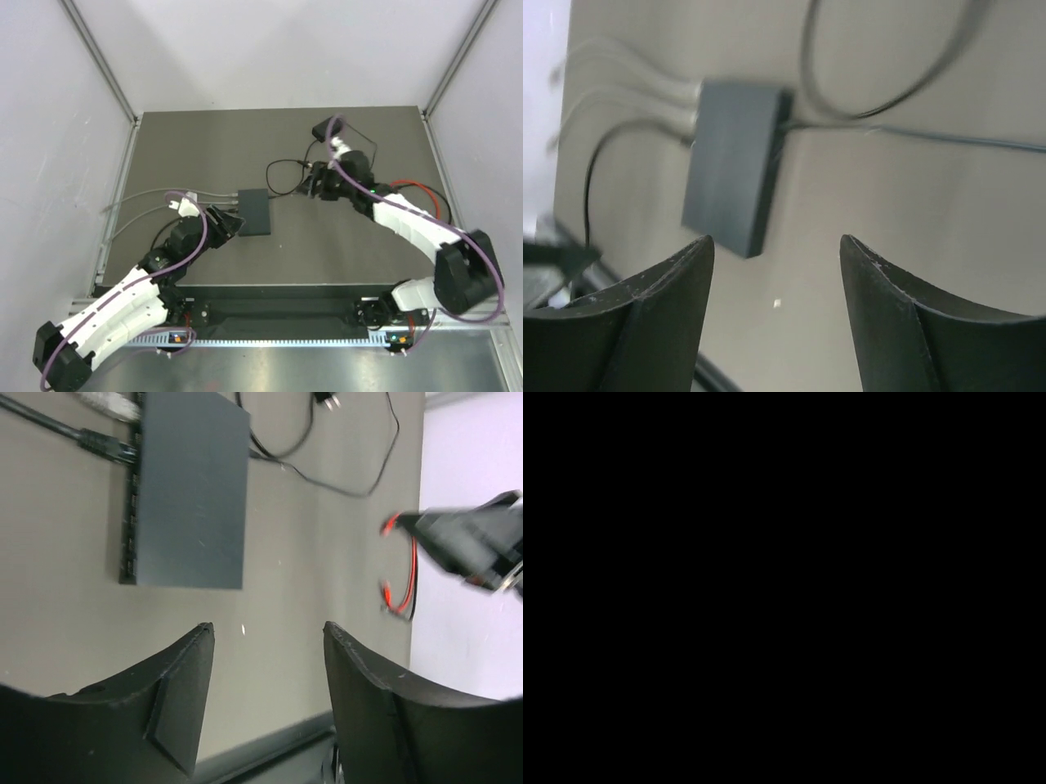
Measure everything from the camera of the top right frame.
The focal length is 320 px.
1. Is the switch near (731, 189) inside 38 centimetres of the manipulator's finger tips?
yes
